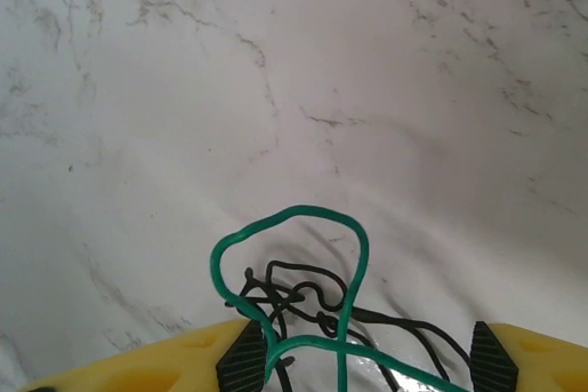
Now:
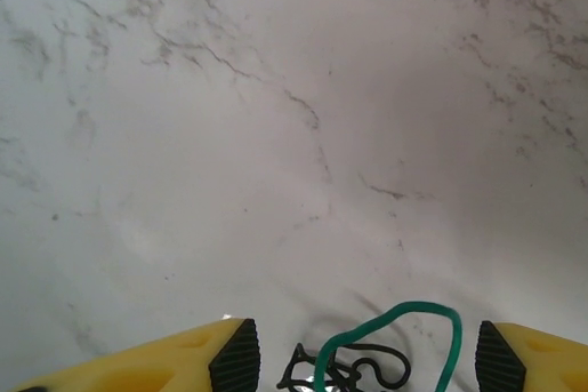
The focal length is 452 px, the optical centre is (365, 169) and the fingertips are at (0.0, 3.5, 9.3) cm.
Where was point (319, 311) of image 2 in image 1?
[271, 240]
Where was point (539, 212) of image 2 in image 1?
[462, 128]
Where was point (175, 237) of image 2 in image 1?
[157, 179]
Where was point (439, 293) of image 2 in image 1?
[371, 217]
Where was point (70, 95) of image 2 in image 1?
[77, 61]
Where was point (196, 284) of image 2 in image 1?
[175, 220]
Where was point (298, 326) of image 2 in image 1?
[254, 254]
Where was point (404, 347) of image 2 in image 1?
[342, 271]
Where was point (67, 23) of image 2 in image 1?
out of view
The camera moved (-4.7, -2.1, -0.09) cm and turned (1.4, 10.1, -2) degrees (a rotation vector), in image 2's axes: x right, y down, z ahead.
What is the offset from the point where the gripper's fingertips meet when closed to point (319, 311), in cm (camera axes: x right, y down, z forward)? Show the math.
In image 1: (271, 240)
Lens distortion: small
Without the rotation = (271, 240) rotated by (-1.4, -10.1, 2) degrees = (180, 251)
Shift in x = 180 - 319 = -139 px
Pixels from centre = 180 - 365 = -185 px
Depth = (focal length · move right - pixels from centre · move ahead) / shift = (452 · (-4.7) - (-185) · (-0.09)) / (-139) = (-2124.4 - 16.65) / (-139) = -2141.05 / (-139) = 15.4 cm
Right of the camera = (x - centre x) · depth / focal length = (319 - 365) · 15.4 / 452 = -1.6 cm
Down from the camera = (y - centre y) · depth / focal length = (311 - 169) · 15.4 / 452 = 4.8 cm
From the fingertips = (right, down, depth) - fingertips = (-1.6, 4.8, 15.4) - (0.0, 3.5, 9.3) = (-1.6, 1.3, 6.1) cm
Would the fingertips close on that exact spot? no
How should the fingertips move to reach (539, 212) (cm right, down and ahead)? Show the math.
In image 1: (462, 128)
Lens distortion: small
Without the rotation = (462, 128) rotated by (-1.4, -10.1, 2) degrees = (382, 142)
Shift in x = 382 - 539 = -157 px
Pixels from centre = 382 - 365 = 17 px
Depth = (focal length · move right - pixels from centre · move ahead) / shift = (452 · (-4.7) - 17 · (-0.09)) / (-157) = (-2124.4 - (-1.53)) / (-157) = -2122.87 / (-157) = 13.5 cm
Right of the camera = (x - centre x) · depth / focal length = (539 - 365) · 13.5 / 452 = 5.2 cm
Down from the camera = (y - centre y) · depth / focal length = (212 - 169) · 13.5 / 452 = 1.3 cm
From the fingertips = (right, down, depth) - fingertips = (5.2, 1.3, 13.5) - (0.0, 3.5, 9.3) = (5.2, -2.2, 4.2) cm
Would the fingertips close on that exact spot? no
